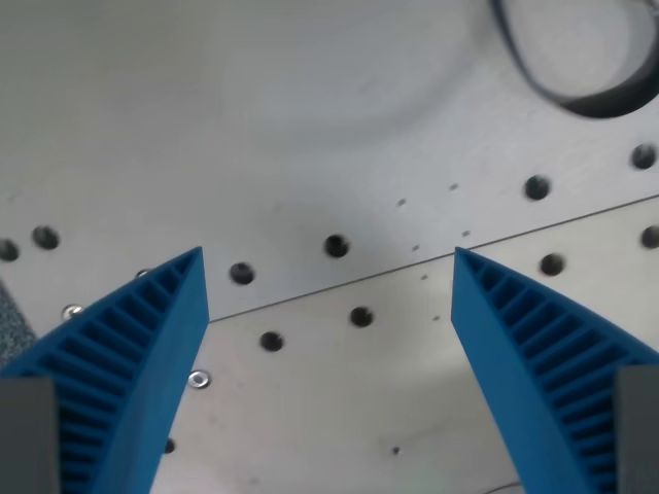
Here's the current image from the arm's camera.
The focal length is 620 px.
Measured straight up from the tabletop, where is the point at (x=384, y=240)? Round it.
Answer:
0 cm.
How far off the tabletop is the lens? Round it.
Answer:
40 cm.
